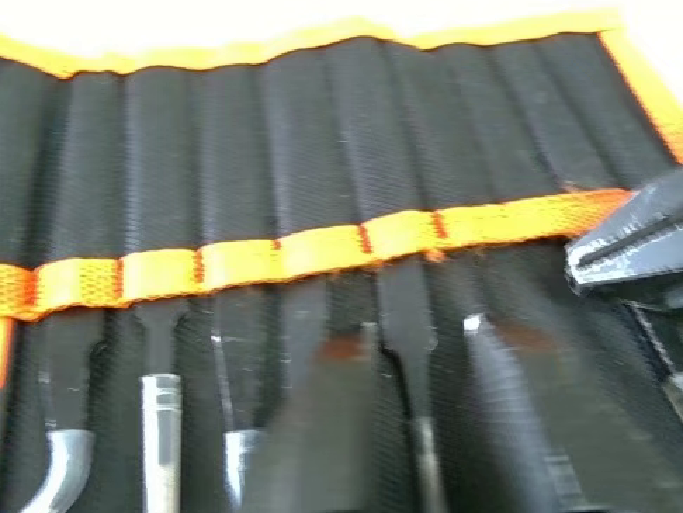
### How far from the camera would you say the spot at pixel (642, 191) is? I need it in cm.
9.9 centimetres

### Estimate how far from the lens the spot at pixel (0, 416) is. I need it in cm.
9.0 centimetres

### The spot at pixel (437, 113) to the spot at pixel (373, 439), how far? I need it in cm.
7.9 centimetres

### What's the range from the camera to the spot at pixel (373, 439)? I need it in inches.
2.5 inches

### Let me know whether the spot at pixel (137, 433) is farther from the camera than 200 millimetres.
no

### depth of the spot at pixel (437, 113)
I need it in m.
0.121 metres

